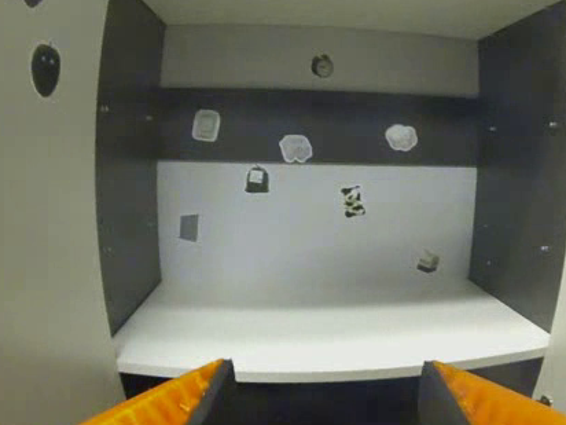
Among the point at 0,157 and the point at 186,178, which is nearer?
the point at 0,157

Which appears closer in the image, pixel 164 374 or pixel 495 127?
pixel 164 374

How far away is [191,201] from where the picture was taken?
62.9cm

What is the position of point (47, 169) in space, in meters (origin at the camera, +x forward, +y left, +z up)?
(0.274, 0.165, 0.030)

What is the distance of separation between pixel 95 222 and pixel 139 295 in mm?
198

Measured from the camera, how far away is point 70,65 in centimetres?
29.2

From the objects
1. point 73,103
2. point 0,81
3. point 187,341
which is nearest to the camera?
point 0,81

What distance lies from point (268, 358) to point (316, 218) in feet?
0.913

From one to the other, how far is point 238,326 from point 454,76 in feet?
1.658

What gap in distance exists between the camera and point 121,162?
45.5cm

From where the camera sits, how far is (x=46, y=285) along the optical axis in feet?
0.881

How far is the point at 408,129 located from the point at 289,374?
0.426 meters

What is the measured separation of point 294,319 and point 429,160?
0.328 metres

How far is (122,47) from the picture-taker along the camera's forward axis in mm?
423

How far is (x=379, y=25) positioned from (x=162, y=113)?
343mm

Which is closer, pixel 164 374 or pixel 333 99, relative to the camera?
pixel 164 374

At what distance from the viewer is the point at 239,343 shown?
1.459 feet

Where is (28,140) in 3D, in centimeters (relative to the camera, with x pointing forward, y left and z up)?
(24.4, 16.4, 4.7)

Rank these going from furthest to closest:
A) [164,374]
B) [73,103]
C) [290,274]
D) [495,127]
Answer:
1. [290,274]
2. [495,127]
3. [164,374]
4. [73,103]

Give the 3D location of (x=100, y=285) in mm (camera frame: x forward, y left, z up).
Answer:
(365, 163, -75)

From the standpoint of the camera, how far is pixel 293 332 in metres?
0.474

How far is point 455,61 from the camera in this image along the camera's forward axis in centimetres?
59.6

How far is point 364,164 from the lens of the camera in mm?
621
